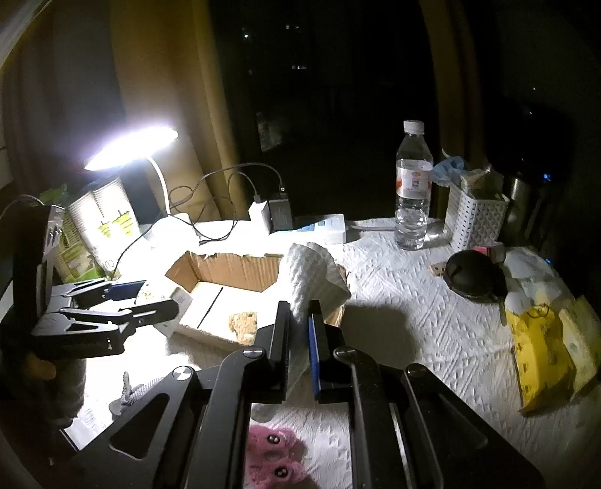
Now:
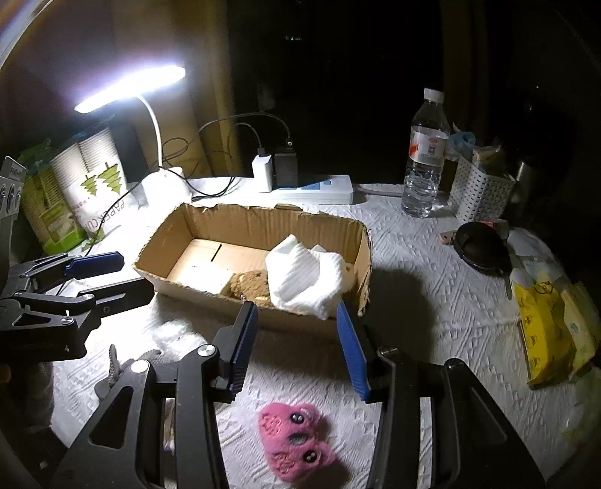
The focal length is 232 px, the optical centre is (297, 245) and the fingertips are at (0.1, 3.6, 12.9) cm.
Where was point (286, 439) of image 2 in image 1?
[261, 455]
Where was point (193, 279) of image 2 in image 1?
[195, 319]
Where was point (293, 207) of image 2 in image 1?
[279, 255]
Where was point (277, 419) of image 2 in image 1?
[256, 438]
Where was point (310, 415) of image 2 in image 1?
[287, 438]
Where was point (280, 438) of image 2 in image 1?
[256, 453]
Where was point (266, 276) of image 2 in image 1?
[255, 316]
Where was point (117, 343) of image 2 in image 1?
[130, 371]
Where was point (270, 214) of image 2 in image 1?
[261, 261]
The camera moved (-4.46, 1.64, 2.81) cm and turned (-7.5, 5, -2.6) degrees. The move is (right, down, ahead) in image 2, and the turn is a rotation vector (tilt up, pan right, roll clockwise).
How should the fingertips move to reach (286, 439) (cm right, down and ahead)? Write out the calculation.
In image 1: (261, 455)
Lens distortion: too large to triangulate
Depth ≈ 13.0 cm
Right of the camera ≈ -0.9 cm
Down from the camera ≈ 14.7 cm
Offset = (right, down, depth) − fingertips = (-0.9, 14.7, 13.0) − (0.1, 3.6, 12.9) = (-1.0, 11.1, 0.1) cm
Between the fingers? no
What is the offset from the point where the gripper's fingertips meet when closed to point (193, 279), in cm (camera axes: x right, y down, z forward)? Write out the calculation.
In image 1: (195, 319)
Lens distortion: too large to triangulate
Depth ≈ 25.5 cm
Right of the camera ≈ -12.5 cm
Down from the camera ≈ 4.1 cm
Offset = (right, down, depth) − fingertips = (-12.5, 4.1, 25.5) − (0.1, 3.6, 12.9) = (-12.6, 0.5, 12.6) cm
Between the fingers? no
